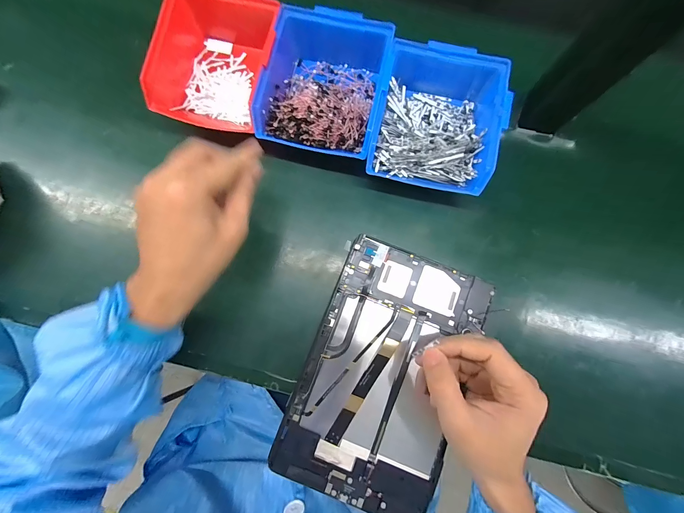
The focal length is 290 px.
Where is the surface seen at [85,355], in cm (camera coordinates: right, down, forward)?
(-19.2, 7.5, 22.0)

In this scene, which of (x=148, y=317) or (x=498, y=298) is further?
(x=498, y=298)

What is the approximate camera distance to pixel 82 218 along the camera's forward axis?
1.097ft

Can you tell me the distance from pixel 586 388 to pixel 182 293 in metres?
0.409

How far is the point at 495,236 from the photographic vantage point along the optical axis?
1.120 feet

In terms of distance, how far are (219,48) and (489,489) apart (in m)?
0.525

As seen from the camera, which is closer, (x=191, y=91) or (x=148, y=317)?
(x=148, y=317)

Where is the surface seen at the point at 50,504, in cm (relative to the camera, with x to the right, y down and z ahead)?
(-22.9, 19.5, 23.1)

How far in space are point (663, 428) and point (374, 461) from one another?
1.021 feet

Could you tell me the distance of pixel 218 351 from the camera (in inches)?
12.65

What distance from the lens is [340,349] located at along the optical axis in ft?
0.962

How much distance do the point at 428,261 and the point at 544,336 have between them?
0.158 meters

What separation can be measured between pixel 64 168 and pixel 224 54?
0.760 ft

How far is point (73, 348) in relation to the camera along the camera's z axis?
221 millimetres

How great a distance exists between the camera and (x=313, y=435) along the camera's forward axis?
11.03 inches

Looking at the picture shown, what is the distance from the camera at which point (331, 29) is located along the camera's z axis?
1.044ft

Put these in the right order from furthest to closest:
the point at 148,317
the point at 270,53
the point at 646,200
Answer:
the point at 646,200, the point at 270,53, the point at 148,317

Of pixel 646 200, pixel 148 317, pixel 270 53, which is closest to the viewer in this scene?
pixel 148 317

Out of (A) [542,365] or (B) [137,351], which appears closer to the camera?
(B) [137,351]

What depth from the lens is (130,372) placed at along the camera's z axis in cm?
23.4

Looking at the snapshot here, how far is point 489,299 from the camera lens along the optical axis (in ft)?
0.958

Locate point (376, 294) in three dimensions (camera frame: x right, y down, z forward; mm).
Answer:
(35, 38, 300)

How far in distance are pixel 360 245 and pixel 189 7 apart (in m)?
0.321
